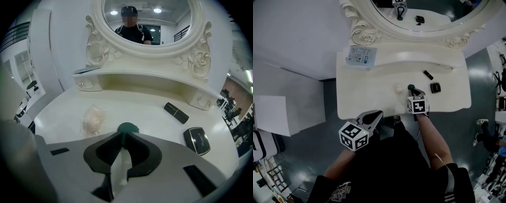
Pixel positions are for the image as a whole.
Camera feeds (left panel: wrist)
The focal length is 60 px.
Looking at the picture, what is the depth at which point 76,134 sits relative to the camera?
0.104m

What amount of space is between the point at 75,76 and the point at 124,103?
10.19 inches

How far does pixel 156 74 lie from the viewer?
0.155 meters

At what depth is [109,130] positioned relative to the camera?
0.119 metres

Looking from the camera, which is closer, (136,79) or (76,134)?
(76,134)

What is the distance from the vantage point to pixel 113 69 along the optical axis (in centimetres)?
18.6

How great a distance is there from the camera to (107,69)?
0.622 ft

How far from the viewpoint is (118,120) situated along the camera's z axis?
0.458 feet

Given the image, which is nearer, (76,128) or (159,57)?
(76,128)

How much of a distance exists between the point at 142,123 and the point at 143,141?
0.063 metres

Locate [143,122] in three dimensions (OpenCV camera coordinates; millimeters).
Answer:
(44, 48, 135)

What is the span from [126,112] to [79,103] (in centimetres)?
18.2

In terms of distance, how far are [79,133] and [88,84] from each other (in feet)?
0.687

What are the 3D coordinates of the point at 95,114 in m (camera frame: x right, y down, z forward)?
(-0.084, 0.035, 0.154)

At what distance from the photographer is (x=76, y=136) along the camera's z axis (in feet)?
0.331

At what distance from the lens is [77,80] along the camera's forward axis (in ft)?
0.785

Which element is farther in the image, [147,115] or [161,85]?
[161,85]
